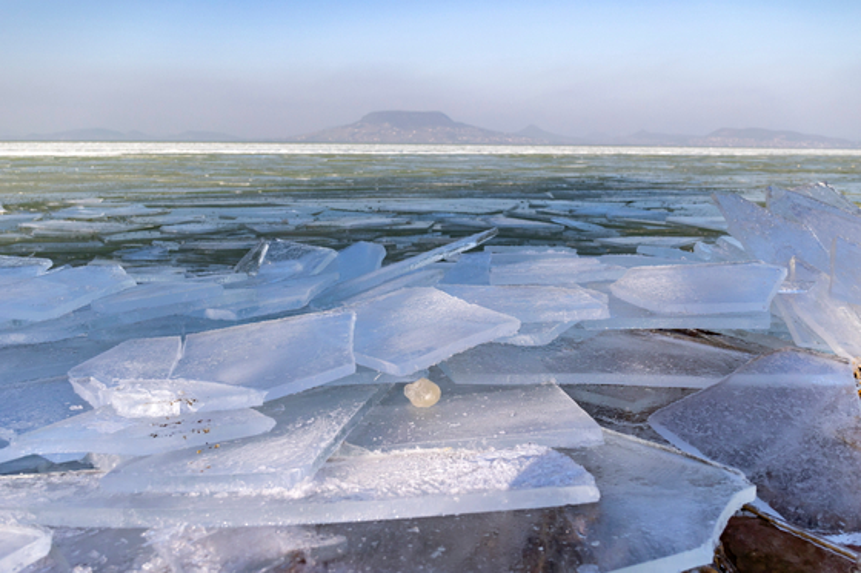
If I'm looking through this camera, how far away is the translucent ice shard at pixel (x=600, y=363)? Give it in metres. Tell me briefly.
Close to 1.77 m.
